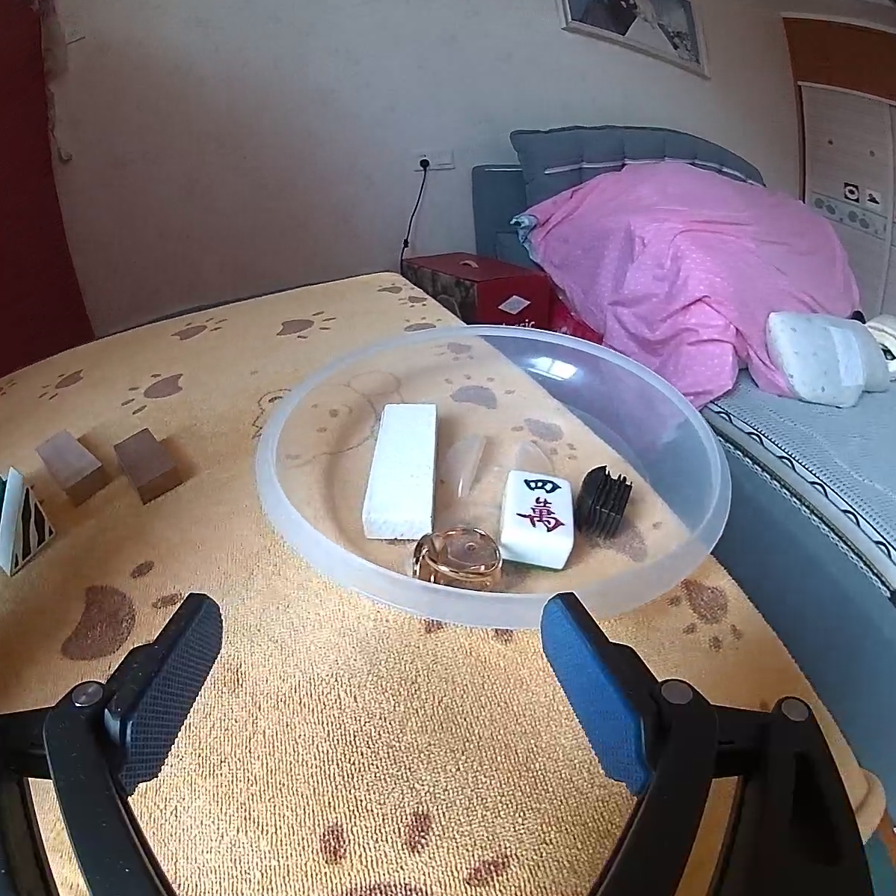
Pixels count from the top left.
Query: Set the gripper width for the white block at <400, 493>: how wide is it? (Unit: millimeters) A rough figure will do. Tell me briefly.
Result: 30 mm, roughly.
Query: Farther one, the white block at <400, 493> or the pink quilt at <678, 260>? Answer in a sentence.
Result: The pink quilt, it's more distant.
